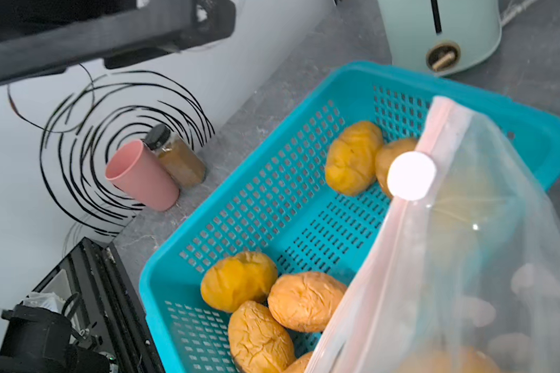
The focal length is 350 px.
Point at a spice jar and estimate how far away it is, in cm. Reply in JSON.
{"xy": [187, 169], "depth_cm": 59.8}
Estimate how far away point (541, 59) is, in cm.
42.6
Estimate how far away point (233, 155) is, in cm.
61.8
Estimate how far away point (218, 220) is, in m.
0.413
